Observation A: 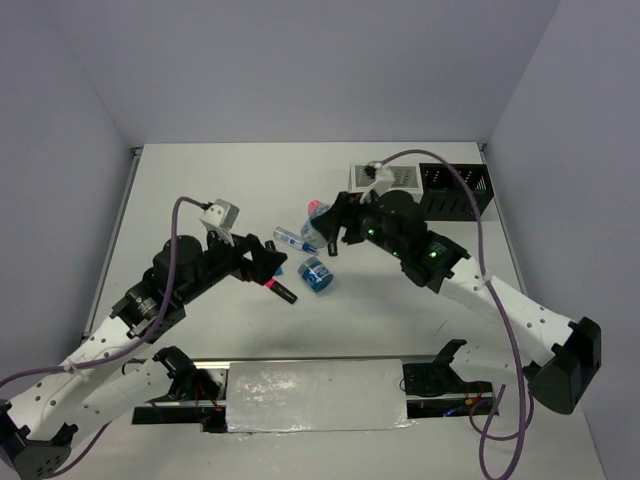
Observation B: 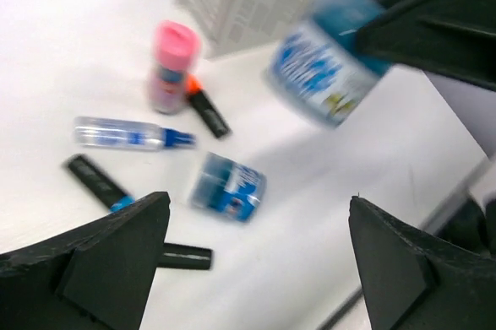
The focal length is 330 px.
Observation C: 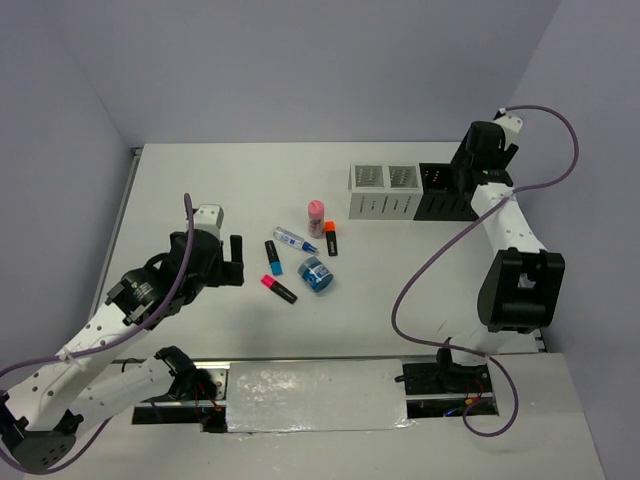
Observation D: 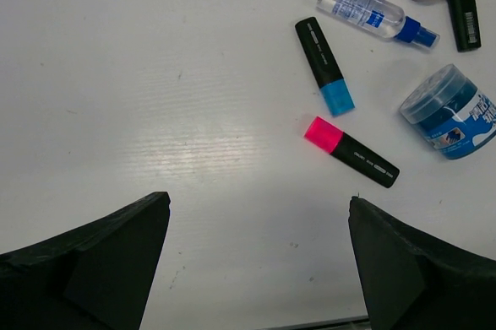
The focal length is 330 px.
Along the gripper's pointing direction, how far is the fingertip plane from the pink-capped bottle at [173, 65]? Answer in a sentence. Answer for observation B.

I'd say 22.0 cm.

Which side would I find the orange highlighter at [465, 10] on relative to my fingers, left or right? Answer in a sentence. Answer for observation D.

I'd say right.

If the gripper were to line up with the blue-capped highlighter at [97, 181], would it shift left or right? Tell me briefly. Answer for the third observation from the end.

Left.

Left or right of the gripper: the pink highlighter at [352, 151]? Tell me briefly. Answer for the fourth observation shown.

Looks like right.

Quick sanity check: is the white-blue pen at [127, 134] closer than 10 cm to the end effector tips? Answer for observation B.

nope

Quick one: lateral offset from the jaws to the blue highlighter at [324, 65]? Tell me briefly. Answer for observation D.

About 5.9 cm to the right.

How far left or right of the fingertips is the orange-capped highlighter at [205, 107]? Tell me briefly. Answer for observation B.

Should be 8.3 cm to the left.

